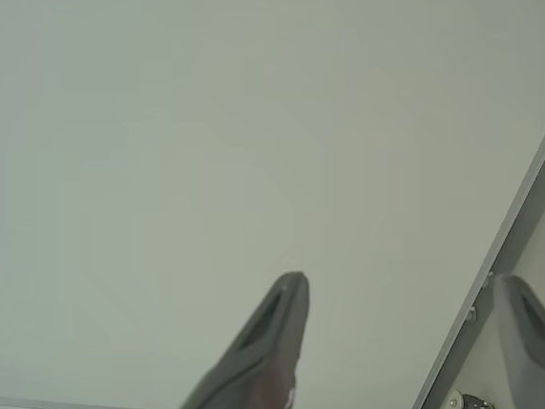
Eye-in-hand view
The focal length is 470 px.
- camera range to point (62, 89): 26.7 in
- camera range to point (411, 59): 25.0 in
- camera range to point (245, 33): 25.2 in
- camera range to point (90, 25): 25.4 in
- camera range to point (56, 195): 29.5 in
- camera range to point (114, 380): 36.1 in
